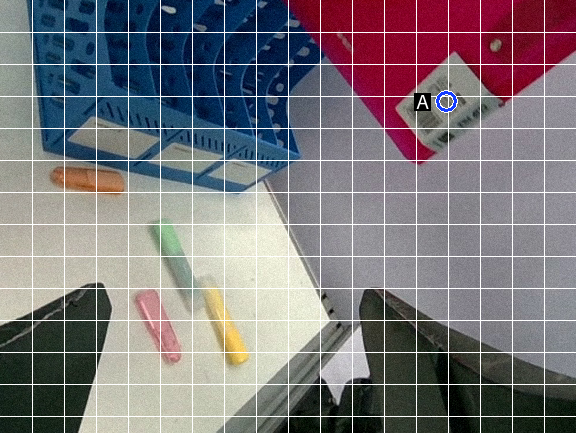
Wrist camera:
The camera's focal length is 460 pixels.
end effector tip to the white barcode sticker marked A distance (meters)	0.318
